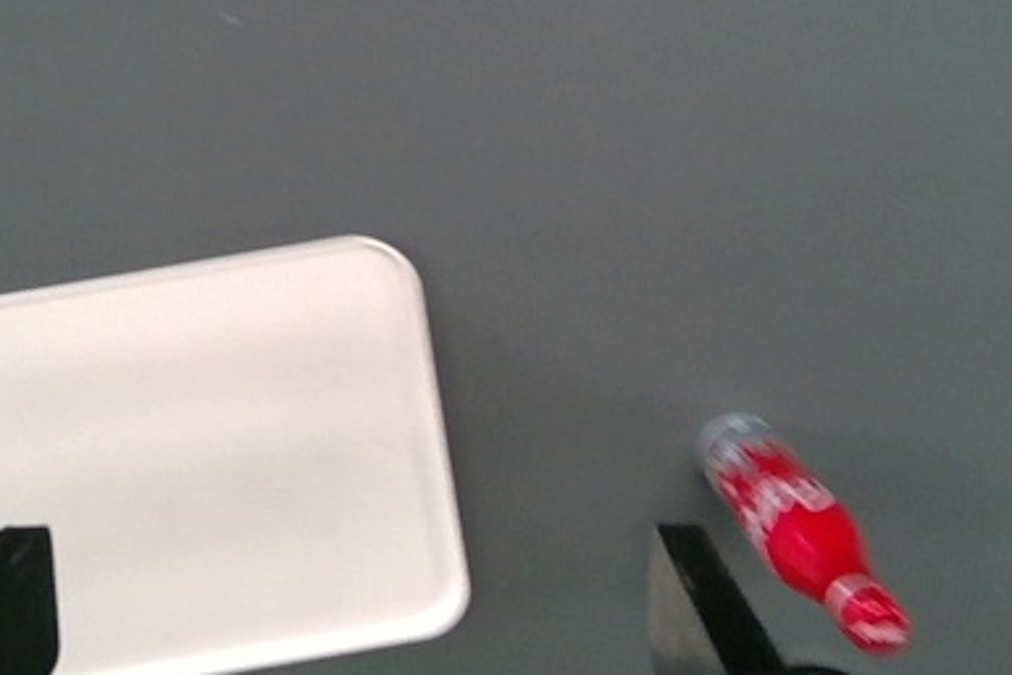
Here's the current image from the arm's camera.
From where this photo was taken, how far away is the bottle at column 795, row 521? 54.7 cm
I'd like to know the width of the bottle at column 795, row 521. 5.0 cm
